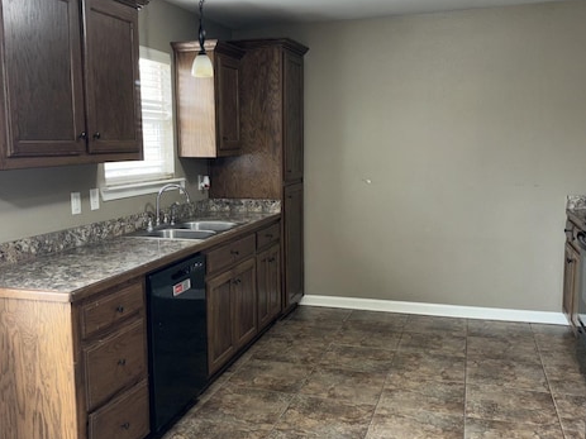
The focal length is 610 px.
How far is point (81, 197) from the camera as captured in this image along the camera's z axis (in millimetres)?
3227

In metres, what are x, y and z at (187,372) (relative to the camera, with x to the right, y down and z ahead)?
(-0.54, 0.79, 3.13)

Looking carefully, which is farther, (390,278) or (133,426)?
(390,278)

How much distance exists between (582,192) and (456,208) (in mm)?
898

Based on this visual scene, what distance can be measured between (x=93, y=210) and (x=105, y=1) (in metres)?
1.12

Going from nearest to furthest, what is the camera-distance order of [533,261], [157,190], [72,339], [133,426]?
[72,339], [133,426], [157,190], [533,261]

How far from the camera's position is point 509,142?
15.5ft

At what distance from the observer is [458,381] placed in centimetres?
366

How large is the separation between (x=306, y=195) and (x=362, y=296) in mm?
974

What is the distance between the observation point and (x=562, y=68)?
4.55m

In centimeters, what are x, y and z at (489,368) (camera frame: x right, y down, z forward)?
(121, 92, 386)

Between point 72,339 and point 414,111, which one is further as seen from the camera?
point 414,111

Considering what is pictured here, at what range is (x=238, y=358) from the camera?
3.97 meters

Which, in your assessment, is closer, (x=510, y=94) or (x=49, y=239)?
(x=49, y=239)

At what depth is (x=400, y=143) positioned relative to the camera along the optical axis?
4940 millimetres

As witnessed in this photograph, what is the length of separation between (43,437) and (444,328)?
3179 mm

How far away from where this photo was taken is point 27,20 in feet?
7.73

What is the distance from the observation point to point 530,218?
475cm

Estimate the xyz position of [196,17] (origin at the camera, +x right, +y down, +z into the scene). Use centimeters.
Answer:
(-71, -150, 449)

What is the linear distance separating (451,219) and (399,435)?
2.32 meters

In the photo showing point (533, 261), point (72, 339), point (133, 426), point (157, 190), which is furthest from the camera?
point (533, 261)

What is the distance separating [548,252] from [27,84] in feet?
12.8

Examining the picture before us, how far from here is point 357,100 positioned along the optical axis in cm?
499
